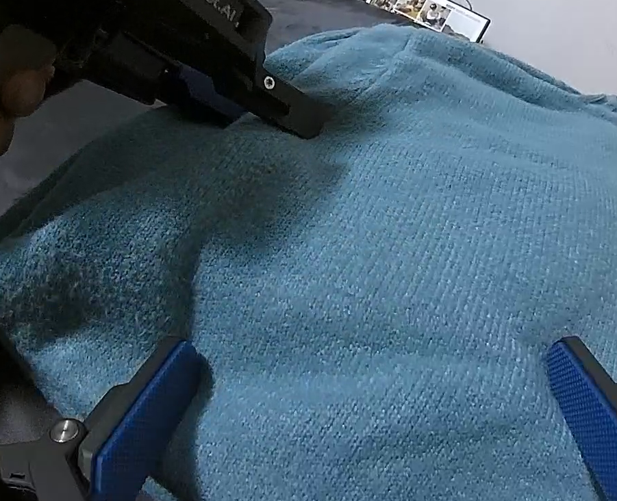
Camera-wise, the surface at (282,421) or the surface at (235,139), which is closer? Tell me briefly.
Going with the surface at (282,421).
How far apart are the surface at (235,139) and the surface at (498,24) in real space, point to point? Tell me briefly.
About 1.029 meters.
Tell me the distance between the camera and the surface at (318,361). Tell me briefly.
Close to 0.103 meters.
